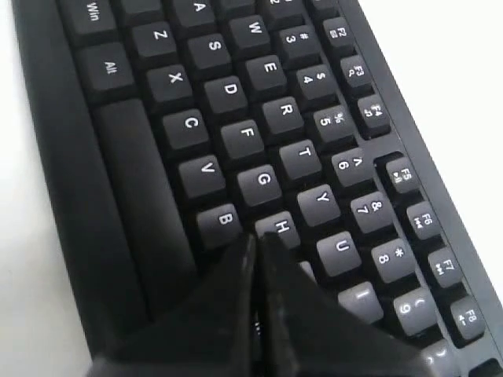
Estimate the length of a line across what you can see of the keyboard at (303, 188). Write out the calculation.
Actual size ≈ 15.0 cm
Edge pixels: (49, 188), (445, 188)
Size in the image = 445 − 49 = 396 px
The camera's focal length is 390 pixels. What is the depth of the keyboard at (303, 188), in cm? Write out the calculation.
Distance = focal length × actual size ÷ size in the image = 390 × 15.0 ÷ 396 = 14.8 cm
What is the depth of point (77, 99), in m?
0.140
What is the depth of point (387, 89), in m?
0.166
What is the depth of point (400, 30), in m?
0.202
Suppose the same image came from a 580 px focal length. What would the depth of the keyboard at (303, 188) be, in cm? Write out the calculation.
Distance = focal length × actual size ÷ size in the image = 580 × 15.0 ÷ 396 = 22.0 cm
